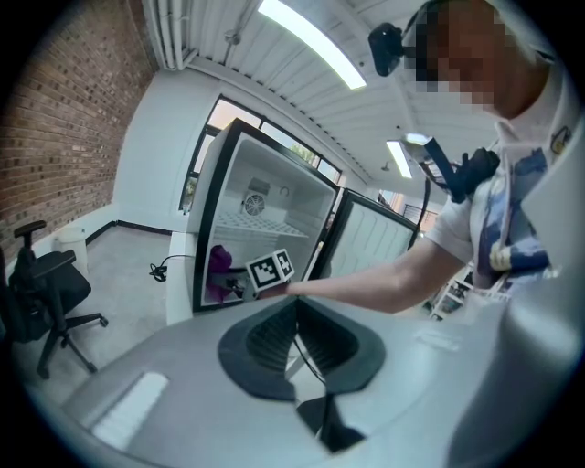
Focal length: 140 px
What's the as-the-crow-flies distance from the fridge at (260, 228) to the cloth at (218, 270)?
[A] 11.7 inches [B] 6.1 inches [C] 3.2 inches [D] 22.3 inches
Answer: [B]
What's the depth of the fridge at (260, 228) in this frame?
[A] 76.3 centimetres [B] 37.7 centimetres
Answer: [B]
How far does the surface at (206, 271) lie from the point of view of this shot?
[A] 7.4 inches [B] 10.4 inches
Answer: [B]
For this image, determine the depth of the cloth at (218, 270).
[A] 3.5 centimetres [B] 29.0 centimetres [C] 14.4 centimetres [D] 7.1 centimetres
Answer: [B]
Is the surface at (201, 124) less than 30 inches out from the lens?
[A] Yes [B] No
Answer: [B]
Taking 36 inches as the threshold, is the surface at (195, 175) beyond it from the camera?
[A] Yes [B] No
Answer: [A]
